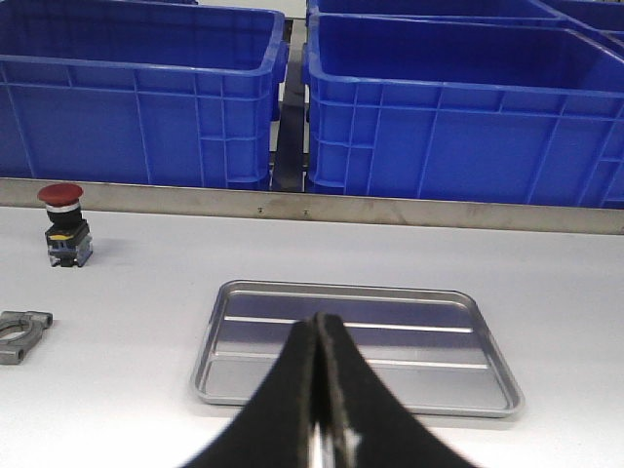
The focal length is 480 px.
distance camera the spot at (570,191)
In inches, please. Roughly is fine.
21 inches
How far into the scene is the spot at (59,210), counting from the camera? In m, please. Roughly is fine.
0.43 metres
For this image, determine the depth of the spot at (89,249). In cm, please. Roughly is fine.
47 centimetres
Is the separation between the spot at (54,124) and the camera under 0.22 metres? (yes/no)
no
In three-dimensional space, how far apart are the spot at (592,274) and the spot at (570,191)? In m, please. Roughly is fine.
0.10 metres
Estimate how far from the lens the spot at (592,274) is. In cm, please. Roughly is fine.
50 centimetres
